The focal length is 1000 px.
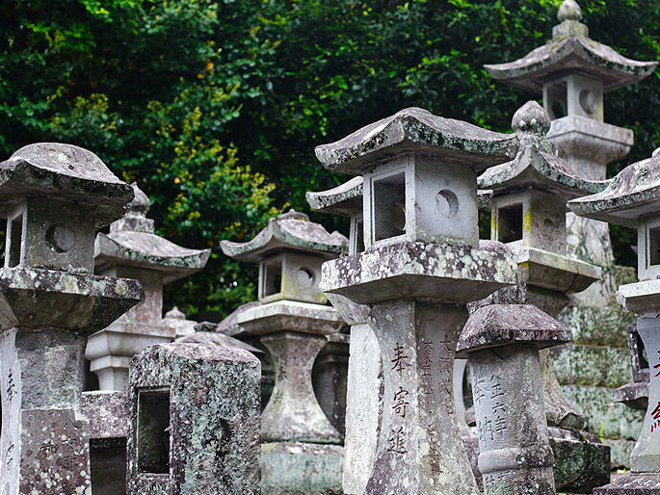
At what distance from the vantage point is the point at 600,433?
11.7 metres

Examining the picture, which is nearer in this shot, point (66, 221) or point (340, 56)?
point (66, 221)

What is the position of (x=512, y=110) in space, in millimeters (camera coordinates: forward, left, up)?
(15277, -2786, 2101)

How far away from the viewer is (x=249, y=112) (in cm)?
1521

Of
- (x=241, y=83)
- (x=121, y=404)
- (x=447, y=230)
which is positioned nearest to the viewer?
(x=447, y=230)

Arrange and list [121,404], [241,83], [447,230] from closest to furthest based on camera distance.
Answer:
1. [447,230]
2. [121,404]
3. [241,83]

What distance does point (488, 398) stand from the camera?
21.5 feet

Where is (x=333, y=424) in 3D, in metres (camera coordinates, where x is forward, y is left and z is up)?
(10.66, -0.04, -1.89)

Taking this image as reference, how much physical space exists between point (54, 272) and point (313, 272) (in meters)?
4.35

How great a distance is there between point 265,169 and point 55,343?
932cm

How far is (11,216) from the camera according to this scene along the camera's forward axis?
640 centimetres

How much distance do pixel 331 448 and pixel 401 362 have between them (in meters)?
4.38

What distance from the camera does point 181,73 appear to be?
49.0 ft

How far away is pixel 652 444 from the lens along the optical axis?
279 inches

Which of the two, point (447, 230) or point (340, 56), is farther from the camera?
point (340, 56)

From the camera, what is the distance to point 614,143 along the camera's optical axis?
13112 millimetres

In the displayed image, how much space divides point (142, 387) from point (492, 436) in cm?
230

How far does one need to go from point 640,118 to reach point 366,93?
4555 millimetres

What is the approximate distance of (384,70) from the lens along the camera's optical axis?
15202 mm

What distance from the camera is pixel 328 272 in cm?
554

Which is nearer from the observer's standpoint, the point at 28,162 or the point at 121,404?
the point at 28,162

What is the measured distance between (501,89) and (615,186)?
26.5ft

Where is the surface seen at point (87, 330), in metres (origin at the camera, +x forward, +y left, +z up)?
(6.26, 1.51, -0.52)
